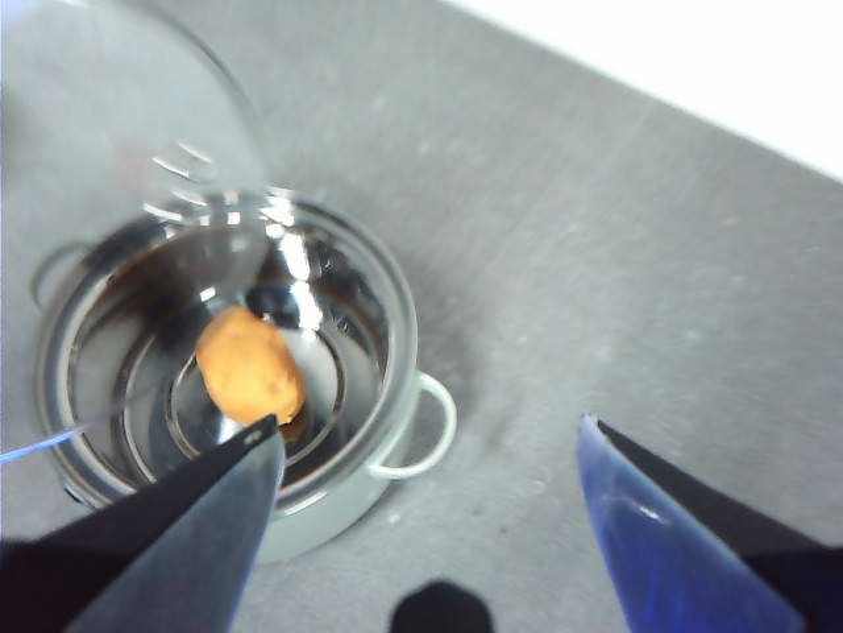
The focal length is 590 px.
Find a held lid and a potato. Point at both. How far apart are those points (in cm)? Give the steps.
Held lid: at (133, 147), depth ≈ 61.7 cm
Potato: at (252, 368), depth ≈ 40.0 cm
Offset in the image plane ≈ 28.1 cm
Depth offset = 61.7 - 40.0 = 21.7 cm
Total distance = √(offset in the image plane² + depth offset²) = √(28.1² + 21.7²) = 35.5 cm
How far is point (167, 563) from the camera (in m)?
0.080
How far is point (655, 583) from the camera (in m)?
0.094
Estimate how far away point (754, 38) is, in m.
0.591
